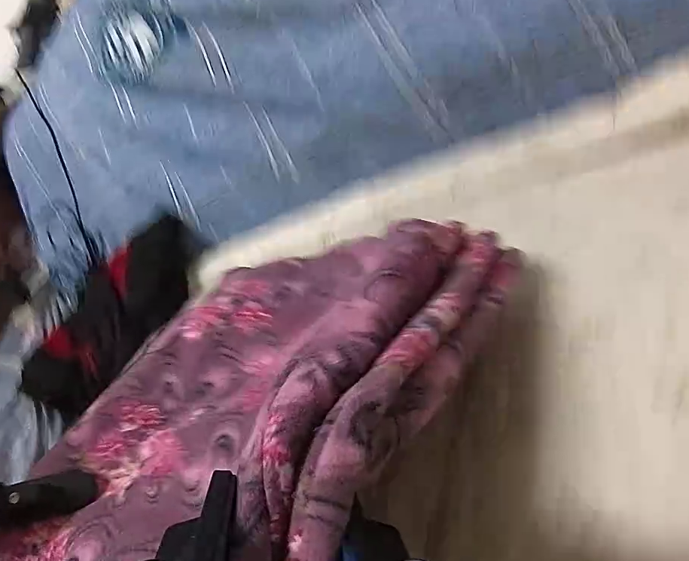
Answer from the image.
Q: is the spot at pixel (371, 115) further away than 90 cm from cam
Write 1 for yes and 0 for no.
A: 0
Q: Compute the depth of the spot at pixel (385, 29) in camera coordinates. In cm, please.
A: It's 34.0 cm away.
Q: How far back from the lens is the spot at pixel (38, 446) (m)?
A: 0.504 m or so.
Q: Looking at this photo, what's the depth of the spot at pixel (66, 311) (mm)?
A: It's roughly 682 mm from the lens.
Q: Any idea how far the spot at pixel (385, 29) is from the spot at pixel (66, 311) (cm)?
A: It's about 65.4 cm.
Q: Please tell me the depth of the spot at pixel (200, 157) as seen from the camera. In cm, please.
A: Looks like 48.5 cm.
